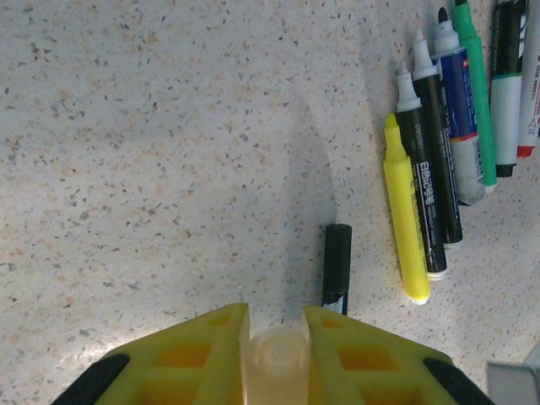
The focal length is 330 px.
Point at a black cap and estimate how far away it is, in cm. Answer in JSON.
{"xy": [338, 238], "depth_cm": 18.4}
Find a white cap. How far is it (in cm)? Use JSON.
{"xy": [424, 67], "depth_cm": 18.6}
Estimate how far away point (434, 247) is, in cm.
20.6
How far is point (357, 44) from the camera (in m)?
0.179
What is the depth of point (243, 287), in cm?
18.2
